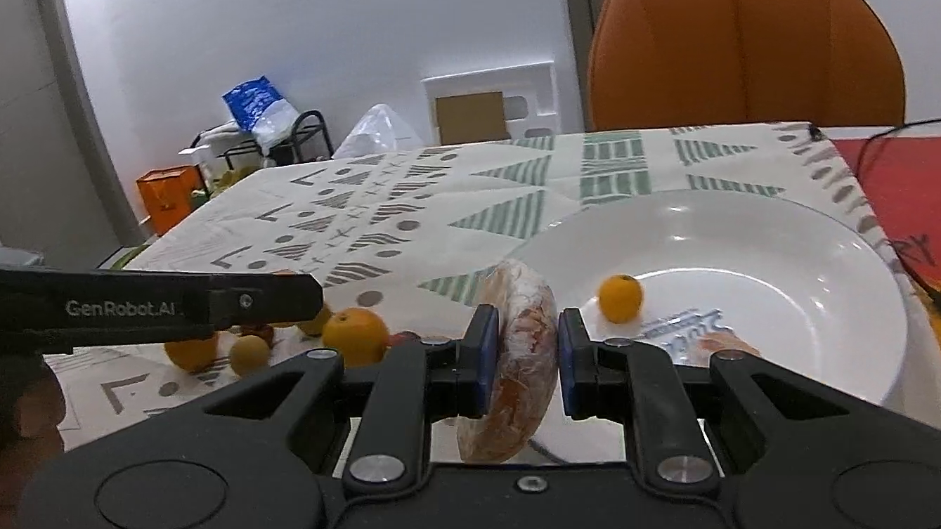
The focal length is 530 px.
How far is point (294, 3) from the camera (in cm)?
176.9
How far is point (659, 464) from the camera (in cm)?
5.7
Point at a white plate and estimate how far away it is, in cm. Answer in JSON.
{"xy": [800, 287], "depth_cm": 25.5}
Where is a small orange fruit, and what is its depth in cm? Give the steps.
Pixel: (620, 294)
Edges: (620, 274), (620, 322)
Size in pixels = 322 - 274 = 48 px
Actual size ≈ 2.6 cm
Distance from the camera = focal length · actual size / size in pixels = 530 · 2.6 / 48 = 28.7 cm
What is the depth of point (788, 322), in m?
0.243
